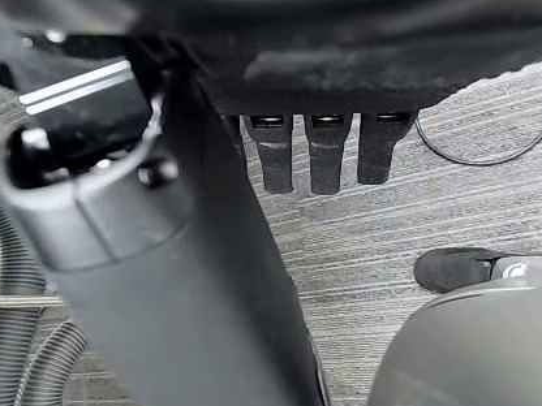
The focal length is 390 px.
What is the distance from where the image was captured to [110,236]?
0.153 ft

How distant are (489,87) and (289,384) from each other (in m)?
0.597

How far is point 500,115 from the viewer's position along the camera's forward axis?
1.751ft

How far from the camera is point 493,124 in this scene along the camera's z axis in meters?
0.537

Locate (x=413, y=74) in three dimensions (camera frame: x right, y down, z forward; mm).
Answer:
(22, -20, 61)

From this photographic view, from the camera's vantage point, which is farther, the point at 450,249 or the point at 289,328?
the point at 450,249

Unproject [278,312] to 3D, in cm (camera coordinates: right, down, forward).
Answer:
(0.1, 1.9, 6.5)

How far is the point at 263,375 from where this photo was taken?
0.064m

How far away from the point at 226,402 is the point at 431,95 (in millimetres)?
76

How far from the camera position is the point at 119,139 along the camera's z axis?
0.054 m

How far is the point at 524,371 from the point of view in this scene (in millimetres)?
103

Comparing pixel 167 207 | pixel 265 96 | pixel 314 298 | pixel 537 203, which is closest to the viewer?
pixel 167 207

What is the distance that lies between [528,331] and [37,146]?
135 mm

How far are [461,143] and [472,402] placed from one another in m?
0.523

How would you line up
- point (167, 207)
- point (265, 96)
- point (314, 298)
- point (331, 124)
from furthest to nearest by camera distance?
point (314, 298)
point (331, 124)
point (265, 96)
point (167, 207)

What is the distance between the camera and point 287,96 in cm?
8.9

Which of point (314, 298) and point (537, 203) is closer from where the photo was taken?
point (537, 203)

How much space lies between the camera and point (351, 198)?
625mm

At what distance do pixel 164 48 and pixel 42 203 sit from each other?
2.6 centimetres

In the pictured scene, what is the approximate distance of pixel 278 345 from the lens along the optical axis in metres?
0.065

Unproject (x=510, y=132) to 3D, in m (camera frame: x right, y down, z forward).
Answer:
(0.331, -0.098, 0.527)

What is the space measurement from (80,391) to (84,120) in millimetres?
940

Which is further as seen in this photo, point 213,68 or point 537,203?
point 537,203
